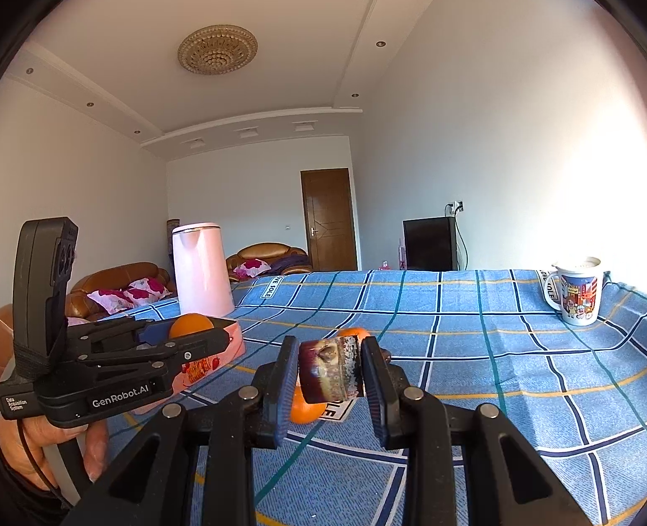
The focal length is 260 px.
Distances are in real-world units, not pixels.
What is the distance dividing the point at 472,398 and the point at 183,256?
1.858ft

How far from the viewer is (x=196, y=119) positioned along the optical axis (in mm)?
3099

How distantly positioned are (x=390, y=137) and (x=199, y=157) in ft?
11.352

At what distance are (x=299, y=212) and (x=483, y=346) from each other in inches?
174.23

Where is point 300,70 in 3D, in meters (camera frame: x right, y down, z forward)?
(-0.281, -2.266, 2.395)

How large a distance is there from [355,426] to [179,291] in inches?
19.91

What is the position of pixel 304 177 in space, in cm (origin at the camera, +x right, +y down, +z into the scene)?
(-34.6, -155.2, 448.4)

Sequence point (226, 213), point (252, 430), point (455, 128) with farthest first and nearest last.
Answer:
1. point (226, 213)
2. point (455, 128)
3. point (252, 430)

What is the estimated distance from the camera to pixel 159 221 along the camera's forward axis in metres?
3.813

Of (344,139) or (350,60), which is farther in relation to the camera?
(344,139)

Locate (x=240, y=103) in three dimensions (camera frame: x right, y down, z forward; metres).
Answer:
(-1.162, -2.244, 2.973)

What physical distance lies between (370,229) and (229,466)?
4.015m

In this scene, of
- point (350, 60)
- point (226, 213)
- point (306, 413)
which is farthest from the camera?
point (226, 213)

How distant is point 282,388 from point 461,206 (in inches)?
73.50

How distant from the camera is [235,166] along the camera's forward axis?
4.263 metres

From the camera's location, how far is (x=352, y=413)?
19.9 centimetres

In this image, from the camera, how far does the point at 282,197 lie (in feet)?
14.612

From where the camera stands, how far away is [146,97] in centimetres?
209.9

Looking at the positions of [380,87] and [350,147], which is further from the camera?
[350,147]

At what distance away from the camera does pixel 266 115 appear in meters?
3.362

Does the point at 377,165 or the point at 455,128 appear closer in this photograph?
the point at 455,128

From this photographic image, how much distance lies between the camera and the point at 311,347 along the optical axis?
0.385ft

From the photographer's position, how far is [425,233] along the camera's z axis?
1.873 meters
